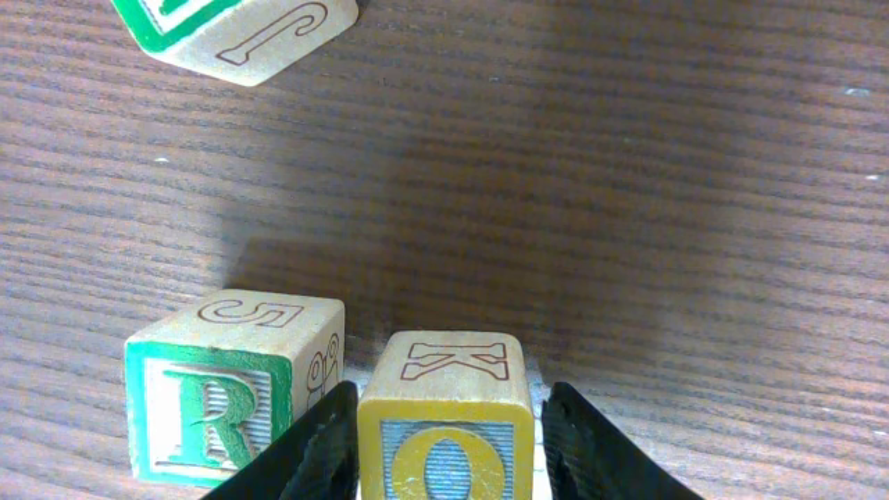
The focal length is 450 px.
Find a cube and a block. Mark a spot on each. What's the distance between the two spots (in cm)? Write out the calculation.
Cube: at (232, 39), depth ≈ 7.3 cm
Block: at (446, 415), depth ≈ 7.4 cm
Difference in the image plane ≈ 7.1 cm
Depth difference = 7.4 − 7.3 = 0.1 cm
Total distance = √(difference in the image plane² + depth difference²) = √(7.1² + 0.1²) = 7.1 cm
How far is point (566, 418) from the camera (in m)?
0.077
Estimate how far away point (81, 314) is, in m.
0.110
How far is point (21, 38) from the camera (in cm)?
9.8
